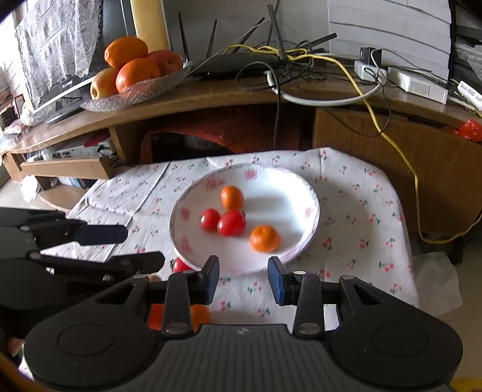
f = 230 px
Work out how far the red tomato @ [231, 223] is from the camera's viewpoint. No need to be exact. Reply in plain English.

The depth of the red tomato @ [231, 223] is 261 millimetres.

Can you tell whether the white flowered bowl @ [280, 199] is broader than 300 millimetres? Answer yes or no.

No.

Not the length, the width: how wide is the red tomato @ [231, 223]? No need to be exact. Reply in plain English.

The breadth of the red tomato @ [231, 223] is about 33 millimetres.

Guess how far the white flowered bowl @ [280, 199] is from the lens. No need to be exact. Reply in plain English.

From where the picture was taken, the white flowered bowl @ [280, 199] is about 303 millimetres away.

